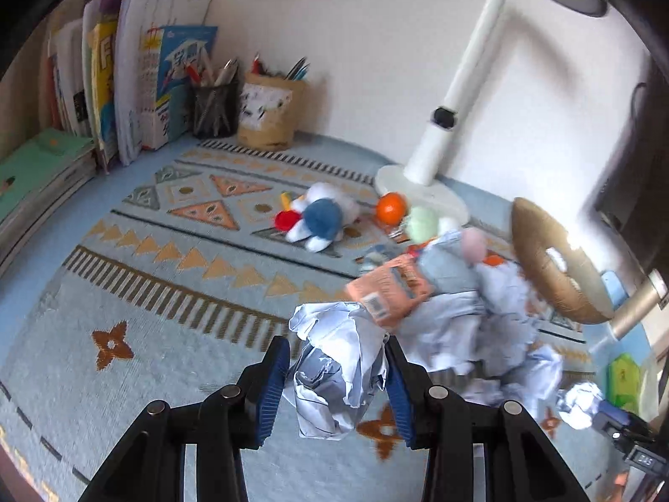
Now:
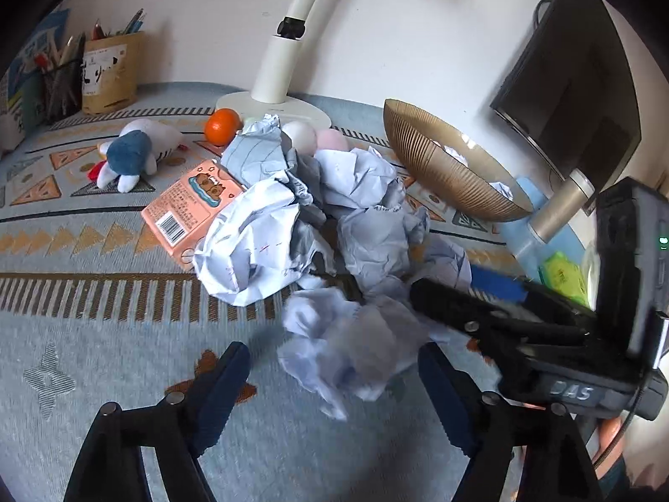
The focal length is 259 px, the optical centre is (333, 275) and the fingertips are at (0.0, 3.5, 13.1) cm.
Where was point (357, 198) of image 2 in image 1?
[499, 307]
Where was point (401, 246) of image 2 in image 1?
[521, 349]
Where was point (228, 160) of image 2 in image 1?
[426, 264]
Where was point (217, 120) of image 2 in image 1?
[389, 203]
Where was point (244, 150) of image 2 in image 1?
[439, 261]
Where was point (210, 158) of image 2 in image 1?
[380, 235]
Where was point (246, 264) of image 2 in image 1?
[437, 349]
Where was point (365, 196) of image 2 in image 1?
[505, 306]
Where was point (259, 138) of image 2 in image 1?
[448, 252]
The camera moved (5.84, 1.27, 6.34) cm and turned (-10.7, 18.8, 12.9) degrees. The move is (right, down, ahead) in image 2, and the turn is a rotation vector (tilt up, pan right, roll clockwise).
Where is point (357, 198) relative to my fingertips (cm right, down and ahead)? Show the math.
Same point in image 1: (499, 307)
Lens distortion: too large to triangulate
Depth ≈ 15.5 cm
Right of the camera = (x - centre x) × depth / focal length = (357 - 333) × 15.5 / 259 = 1.4 cm
Down from the camera = (y - centre y) × depth / focal length = (198 - 275) × 15.5 / 259 = -4.6 cm
From the fingertips = (right, down, depth) - fingertips = (1.4, -4.6, 15.5) - (0.0, 3.5, 13.1) = (1.4, -8.1, 2.4) cm
If I closed now, would that point be between the fingertips? no
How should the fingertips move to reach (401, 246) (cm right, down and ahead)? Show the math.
Same point in image 1: (521, 349)
Lens distortion: too large to triangulate
Depth ≈ 14.4 cm
Right of the camera = (x - centre x) × depth / focal length = (401 - 333) × 14.4 / 259 = 3.8 cm
Down from the camera = (y - centre y) × depth / focal length = (246 - 275) × 14.4 / 259 = -1.6 cm
From the fingertips = (right, down, depth) - fingertips = (3.8, -1.6, 14.4) - (0.0, 3.5, 13.1) = (3.8, -5.1, 1.3) cm
If I closed now, would that point be between the fingertips? no
